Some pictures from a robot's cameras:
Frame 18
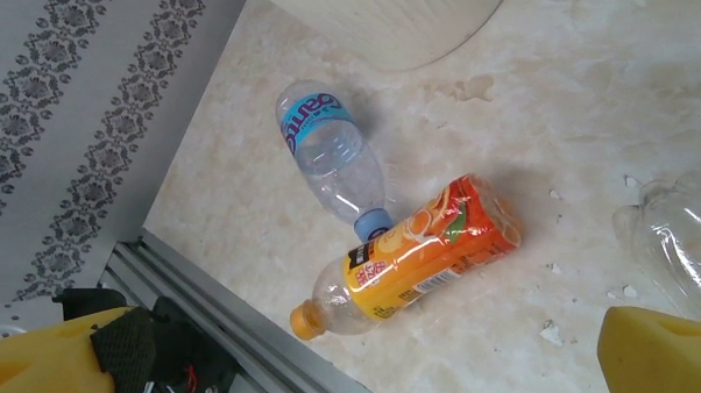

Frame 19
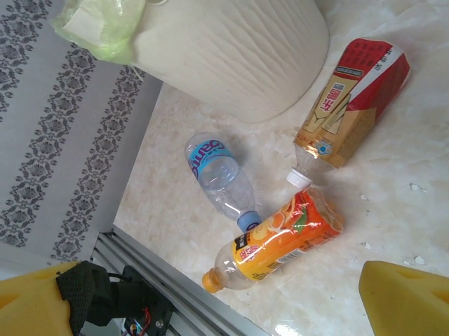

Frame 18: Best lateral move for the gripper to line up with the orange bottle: right.
